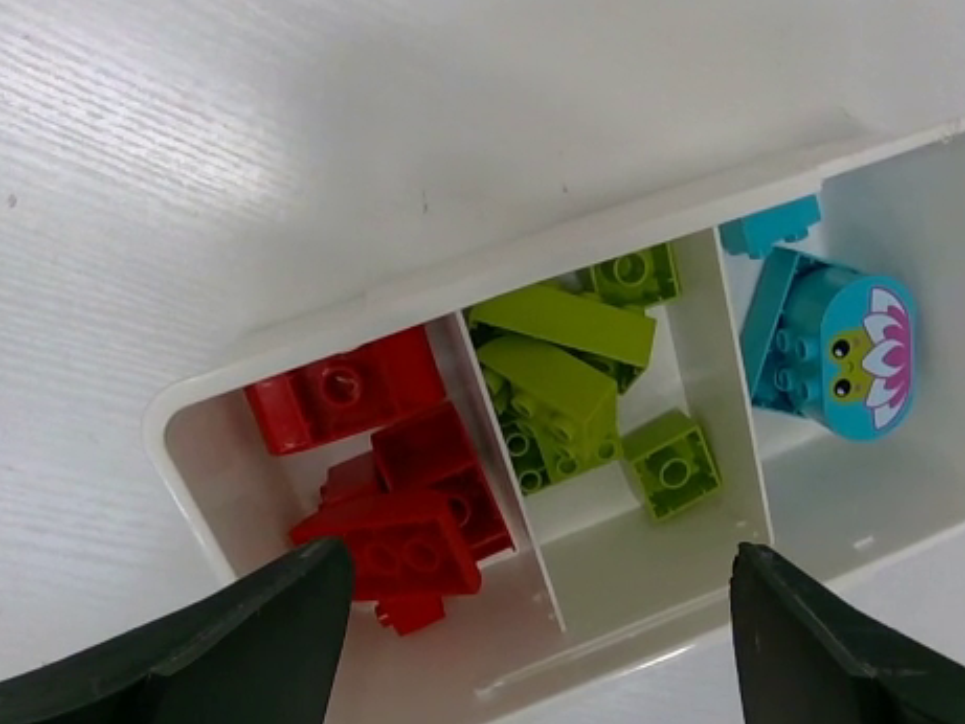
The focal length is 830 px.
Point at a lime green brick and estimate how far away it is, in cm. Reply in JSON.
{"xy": [670, 461], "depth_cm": 32.9}
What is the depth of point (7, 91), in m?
0.251
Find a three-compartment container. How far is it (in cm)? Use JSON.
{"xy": [606, 591], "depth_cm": 31.4}
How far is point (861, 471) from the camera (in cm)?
34.2
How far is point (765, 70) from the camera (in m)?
0.313
